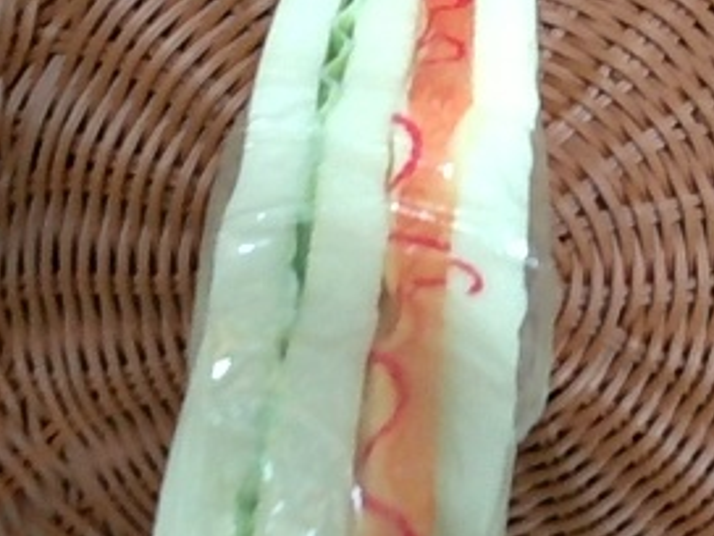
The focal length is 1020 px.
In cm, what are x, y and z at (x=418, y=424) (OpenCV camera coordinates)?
(0.9, 2.2, 14.7)

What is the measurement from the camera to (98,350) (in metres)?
0.249

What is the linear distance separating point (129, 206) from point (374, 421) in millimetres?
115

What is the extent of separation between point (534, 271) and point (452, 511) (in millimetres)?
43

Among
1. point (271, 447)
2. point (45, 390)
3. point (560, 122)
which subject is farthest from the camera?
point (45, 390)

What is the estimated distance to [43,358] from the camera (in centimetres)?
25.1

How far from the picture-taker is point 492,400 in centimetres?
15.1

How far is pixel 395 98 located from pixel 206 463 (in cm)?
7.2

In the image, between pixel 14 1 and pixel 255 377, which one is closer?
pixel 255 377

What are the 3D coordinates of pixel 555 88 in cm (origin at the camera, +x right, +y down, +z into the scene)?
(4.4, -4.0, 22.4)

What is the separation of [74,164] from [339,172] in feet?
0.311

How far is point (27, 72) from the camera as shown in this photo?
238mm

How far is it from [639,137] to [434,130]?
72 mm

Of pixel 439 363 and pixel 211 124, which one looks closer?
pixel 439 363

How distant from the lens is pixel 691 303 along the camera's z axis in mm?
235

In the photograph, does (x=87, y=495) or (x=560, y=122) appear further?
(x=87, y=495)

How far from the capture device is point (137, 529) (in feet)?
0.848

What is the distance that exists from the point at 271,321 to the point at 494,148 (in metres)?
0.049

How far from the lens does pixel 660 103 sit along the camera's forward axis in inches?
8.81

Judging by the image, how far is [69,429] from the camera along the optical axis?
0.253m

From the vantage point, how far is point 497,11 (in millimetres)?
186

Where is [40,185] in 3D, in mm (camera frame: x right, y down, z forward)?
(-74, -20, 242)

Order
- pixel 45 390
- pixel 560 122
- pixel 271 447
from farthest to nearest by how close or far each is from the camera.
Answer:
pixel 45 390, pixel 560 122, pixel 271 447
